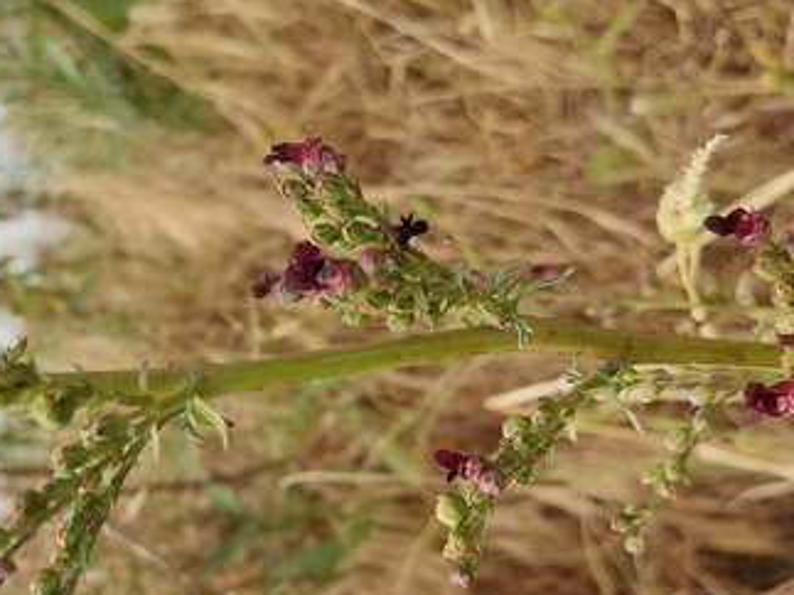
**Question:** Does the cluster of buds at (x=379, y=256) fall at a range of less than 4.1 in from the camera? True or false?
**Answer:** False.

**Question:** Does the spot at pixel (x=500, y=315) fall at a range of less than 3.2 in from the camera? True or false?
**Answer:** False.

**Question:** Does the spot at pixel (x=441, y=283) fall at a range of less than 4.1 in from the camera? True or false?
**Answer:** False.

